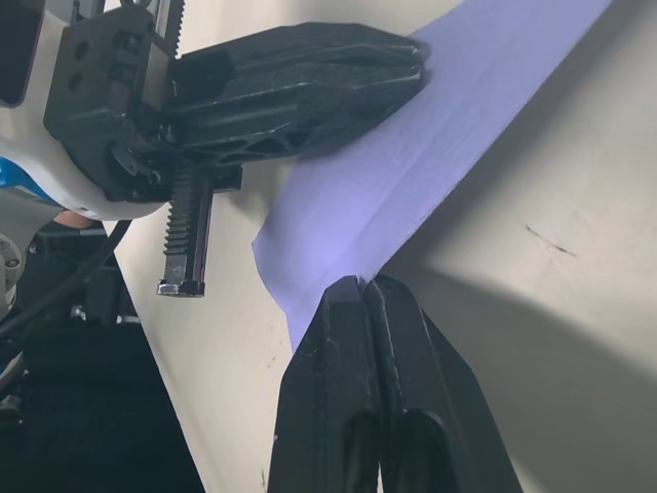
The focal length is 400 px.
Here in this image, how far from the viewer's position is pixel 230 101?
10.4cm

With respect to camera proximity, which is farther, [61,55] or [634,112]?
[61,55]

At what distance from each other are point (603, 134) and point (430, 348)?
0.170 feet

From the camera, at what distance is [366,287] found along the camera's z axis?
83 mm

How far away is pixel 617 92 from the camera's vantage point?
0.07m

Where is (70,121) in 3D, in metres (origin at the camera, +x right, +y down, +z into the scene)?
(-0.068, -0.032, 0.104)

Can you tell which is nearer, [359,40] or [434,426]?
[434,426]

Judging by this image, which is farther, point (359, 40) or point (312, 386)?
point (359, 40)

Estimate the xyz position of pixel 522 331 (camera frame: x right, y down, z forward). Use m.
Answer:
(0.040, 0.018, 0.083)

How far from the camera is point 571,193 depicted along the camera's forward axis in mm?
78

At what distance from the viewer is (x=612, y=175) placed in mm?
74

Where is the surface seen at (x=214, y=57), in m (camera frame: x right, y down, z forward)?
(-0.031, -0.051, 0.109)

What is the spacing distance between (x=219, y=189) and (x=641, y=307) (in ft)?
0.40

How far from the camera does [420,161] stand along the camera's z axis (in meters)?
0.10

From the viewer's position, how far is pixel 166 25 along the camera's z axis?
120mm

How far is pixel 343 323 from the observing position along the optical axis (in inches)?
2.79

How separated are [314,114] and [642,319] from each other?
79 millimetres

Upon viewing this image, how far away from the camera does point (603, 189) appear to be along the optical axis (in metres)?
0.07

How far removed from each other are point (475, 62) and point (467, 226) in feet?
0.12

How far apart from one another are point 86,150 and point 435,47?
0.321 feet
